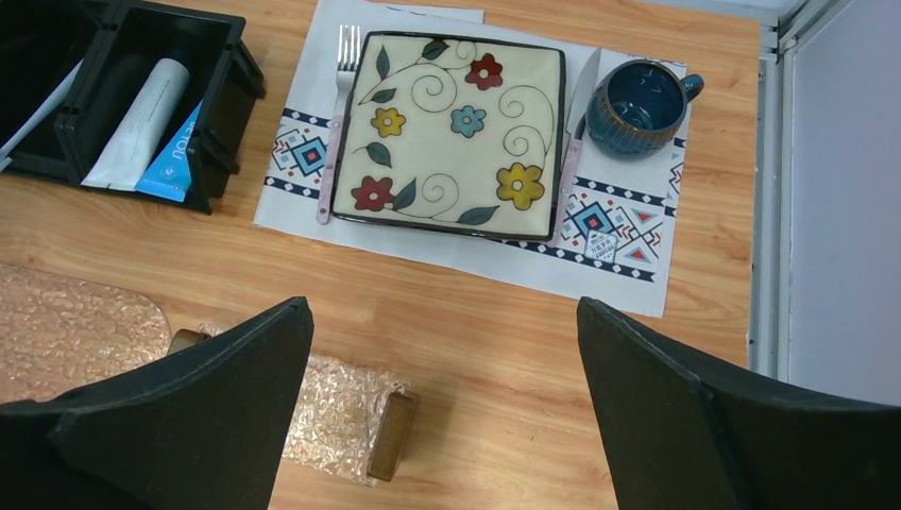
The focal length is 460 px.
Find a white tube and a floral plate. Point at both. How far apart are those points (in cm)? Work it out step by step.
White tube: pixel (123, 162), depth: about 41.4 cm
Floral plate: pixel (452, 154), depth: about 45.4 cm
Gap in the image plane: about 30.2 cm
Depth gap = 45.4 - 41.4 = 4.0 cm
Straight-line distance = sqrt(gap in the image plane^2 + depth gap^2) = sqrt(30.2^2 + 4.0^2) = 30.5 cm
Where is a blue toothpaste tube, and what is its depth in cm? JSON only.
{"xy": [164, 183], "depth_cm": 40.5}
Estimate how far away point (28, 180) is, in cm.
46.5
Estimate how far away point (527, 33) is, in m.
0.51
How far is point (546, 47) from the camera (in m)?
0.48
